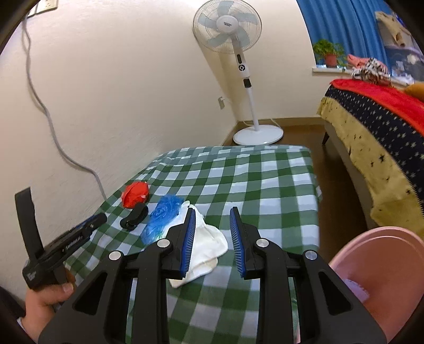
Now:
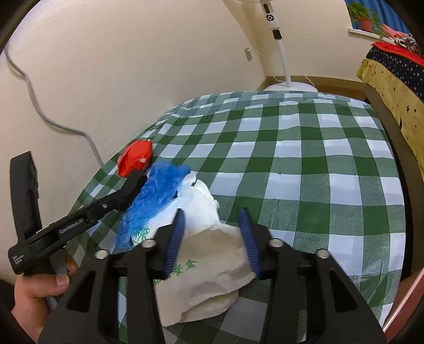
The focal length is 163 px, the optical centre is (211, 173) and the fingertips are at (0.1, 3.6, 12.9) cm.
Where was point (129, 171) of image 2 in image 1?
[133, 204]
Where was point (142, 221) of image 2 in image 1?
[160, 227]
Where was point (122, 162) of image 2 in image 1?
[126, 196]
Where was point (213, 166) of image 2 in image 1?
[192, 200]
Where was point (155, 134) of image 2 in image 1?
[148, 178]
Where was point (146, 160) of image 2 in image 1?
[145, 196]
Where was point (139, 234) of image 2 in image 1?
[159, 235]
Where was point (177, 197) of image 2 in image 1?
[178, 214]
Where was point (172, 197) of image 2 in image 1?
[176, 214]
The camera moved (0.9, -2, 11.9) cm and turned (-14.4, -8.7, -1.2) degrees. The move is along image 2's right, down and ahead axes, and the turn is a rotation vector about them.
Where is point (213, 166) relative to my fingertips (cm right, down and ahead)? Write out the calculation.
Match in image 1: (192, 200)
Lens distortion: small
With the camera's turn undone = (192, 200) rotated by (14.4, 8.7, 1.2) degrees = (217, 159)
Disparity in y = 159 − 166 = -7 px, too small to triangulate
Depth ≈ 19.6 cm
Right of the camera = (x − centre x) × depth / focal length = (213 − 211) × 19.6 / 163 = 0.2 cm
Down from the camera = (y − centre y) × depth / focal length = (166 − 173) × 19.6 / 163 = -0.8 cm
Offset = (right, down, depth) − fingertips = (0.2, -0.8, 19.6) − (0.1, 3.6, 12.9) = (0.1, -4.4, 6.7) cm
Between the fingers? no
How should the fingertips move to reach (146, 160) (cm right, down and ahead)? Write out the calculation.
Match in image 1: (145, 196)
Lens distortion: too large to triangulate
Depth ≈ 24.2 cm
Right of the camera ≈ -10.3 cm
Down from the camera ≈ -2.2 cm
Offset = (right, down, depth) − fingertips = (-10.3, -2.2, 24.2) − (0.1, 3.6, 12.9) = (-10.4, -5.8, 11.3) cm
Between the fingers? no
